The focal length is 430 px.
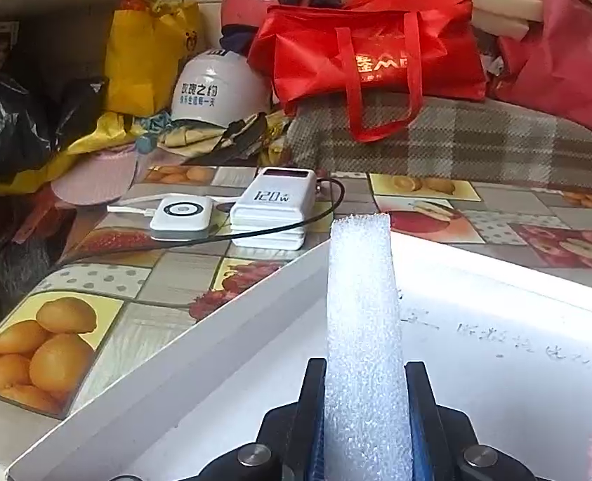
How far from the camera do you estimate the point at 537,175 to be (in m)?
0.715

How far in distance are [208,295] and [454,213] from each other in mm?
326

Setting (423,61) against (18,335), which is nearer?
(18,335)

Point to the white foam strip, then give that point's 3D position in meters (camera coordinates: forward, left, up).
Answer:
(364, 346), at (0.112, -0.018, -0.028)

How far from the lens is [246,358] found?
9.67 inches

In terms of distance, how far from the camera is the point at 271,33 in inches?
27.49

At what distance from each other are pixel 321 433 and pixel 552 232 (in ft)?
1.598

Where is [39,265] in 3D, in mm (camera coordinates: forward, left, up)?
(813, 554, -40)

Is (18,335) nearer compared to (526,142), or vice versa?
(18,335)

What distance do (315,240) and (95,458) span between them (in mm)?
297

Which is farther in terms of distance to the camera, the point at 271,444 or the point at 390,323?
the point at 390,323

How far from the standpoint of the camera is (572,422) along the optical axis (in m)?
0.193

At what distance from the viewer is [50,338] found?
0.251 m

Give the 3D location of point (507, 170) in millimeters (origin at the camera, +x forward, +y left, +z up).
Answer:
(726, -385, 136)

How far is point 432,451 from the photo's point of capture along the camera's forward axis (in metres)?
0.076

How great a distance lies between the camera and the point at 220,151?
783mm

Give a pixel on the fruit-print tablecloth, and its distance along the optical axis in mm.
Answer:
[46, 346], 243 mm

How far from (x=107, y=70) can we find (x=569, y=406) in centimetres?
92.6

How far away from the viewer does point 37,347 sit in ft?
0.787
